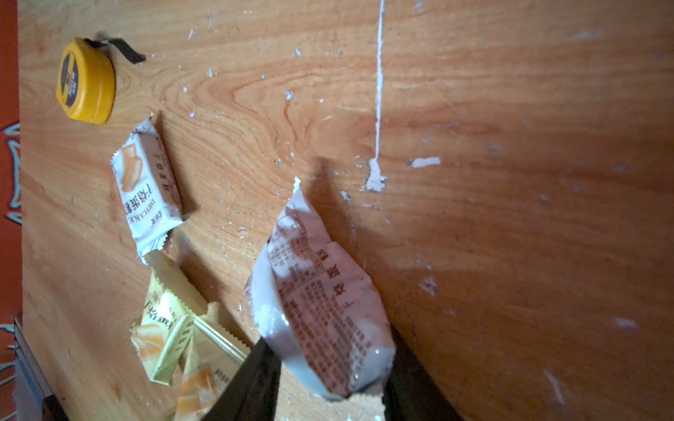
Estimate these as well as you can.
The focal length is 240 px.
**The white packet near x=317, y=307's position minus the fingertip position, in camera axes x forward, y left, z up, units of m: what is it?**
(-0.019, 0.005, 0.020)

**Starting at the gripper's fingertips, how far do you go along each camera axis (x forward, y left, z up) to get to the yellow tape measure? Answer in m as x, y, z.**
(0.096, 0.199, 0.142)

